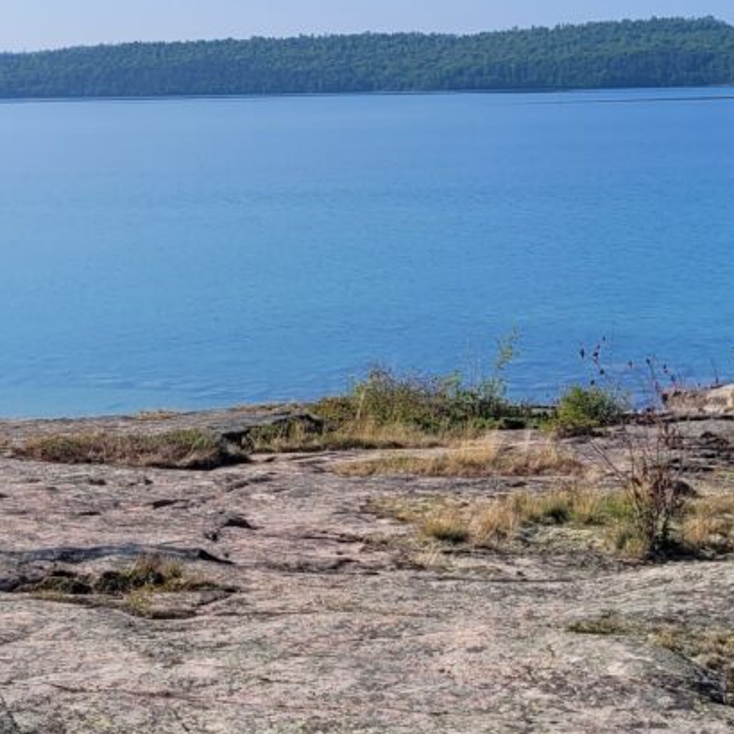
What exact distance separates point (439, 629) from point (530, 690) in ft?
5.96

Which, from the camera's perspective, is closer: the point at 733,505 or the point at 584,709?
the point at 584,709

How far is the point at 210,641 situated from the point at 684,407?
24.9 metres

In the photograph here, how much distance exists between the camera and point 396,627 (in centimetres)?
1265

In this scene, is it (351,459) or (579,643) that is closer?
(579,643)

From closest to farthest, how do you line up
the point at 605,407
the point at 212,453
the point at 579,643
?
the point at 579,643 < the point at 212,453 < the point at 605,407

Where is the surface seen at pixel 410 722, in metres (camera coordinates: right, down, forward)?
(0.28, 2.32, 10.21)

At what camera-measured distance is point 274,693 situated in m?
10.9

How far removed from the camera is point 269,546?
16.8 metres

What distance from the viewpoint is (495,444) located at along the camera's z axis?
2493 cm

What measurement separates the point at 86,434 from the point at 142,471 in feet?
20.1

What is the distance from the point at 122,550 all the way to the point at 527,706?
657 centimetres

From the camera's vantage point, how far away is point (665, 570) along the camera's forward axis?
15180 millimetres

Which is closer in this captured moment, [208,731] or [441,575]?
[208,731]

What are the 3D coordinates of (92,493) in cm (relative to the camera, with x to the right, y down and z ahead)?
(-366, 167, 2012)

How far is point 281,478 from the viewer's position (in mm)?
21820

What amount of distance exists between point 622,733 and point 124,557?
6983 mm

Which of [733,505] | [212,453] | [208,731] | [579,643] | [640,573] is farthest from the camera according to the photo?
[212,453]

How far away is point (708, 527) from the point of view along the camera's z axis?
57.0ft

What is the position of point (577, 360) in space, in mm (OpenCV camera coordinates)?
(7833, -282, 57129)

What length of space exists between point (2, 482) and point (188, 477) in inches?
109

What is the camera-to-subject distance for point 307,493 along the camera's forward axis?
67.3 feet

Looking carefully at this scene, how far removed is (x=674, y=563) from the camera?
1603cm
